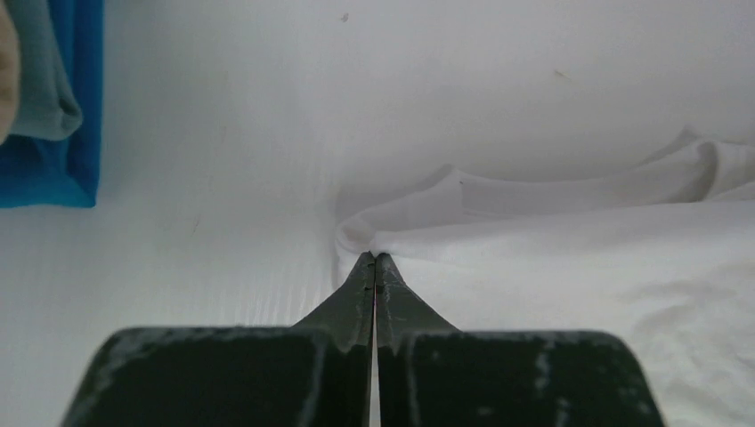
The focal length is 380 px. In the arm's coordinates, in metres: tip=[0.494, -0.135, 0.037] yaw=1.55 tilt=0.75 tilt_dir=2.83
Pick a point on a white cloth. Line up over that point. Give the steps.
White cloth: pixel (580, 268)
Going straight down, the gripper lands at: (361, 246)
Gap right in the picture ≈ 0.100 m
Gap up in the picture ≈ -0.013 m
Picture right, in the arm's axes = (cos(yaw), sin(yaw)) = (cos(1.55), sin(1.55)) = (0.021, 1.000)
Picture up, in the arm's axes = (-sin(yaw), cos(yaw)) = (-1.000, 0.021)
Move = gap right × picture right + gap up × picture up = 0.100 × (0.021, 1.000) + (-0.013) × (-1.000, 0.021) = (0.015, 0.100) m
Goal = tip + move = (0.494, -0.135) + (0.015, 0.100) = (0.509, -0.035) m
Distance to move = √(0.015² + 0.100²) = 0.101 m
Lined up before moving (within 0.02 m)? 0.101 ≥ 0.02, so no
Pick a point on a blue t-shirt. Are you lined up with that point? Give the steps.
Blue t-shirt: pixel (54, 151)
Going straight down, the gripper lands at: (361, 246)
Gap right in the picture ≈ -0.103 m
Gap up in the picture ≈ 0.044 m
Picture right, in the arm's axes = (cos(yaw), sin(yaw)) = (cos(1.55), sin(1.55)) = (0.021, 1.000)
Picture up, in the arm's axes = (-sin(yaw), cos(yaw)) = (-1.000, 0.021)
Move = gap right × picture right + gap up × picture up = -0.103 × (0.021, 1.000) + 0.044 × (-1.000, 0.021) = (-0.046, -0.102) m
Goal = tip + move = (0.494, -0.135) + (-0.046, -0.102) = (0.448, -0.237) m
Distance to move = √((-0.046)² + (-0.102)²) = 0.112 m
Lined up (within 0.02 m)? 0.112 ≥ 0.02, so no
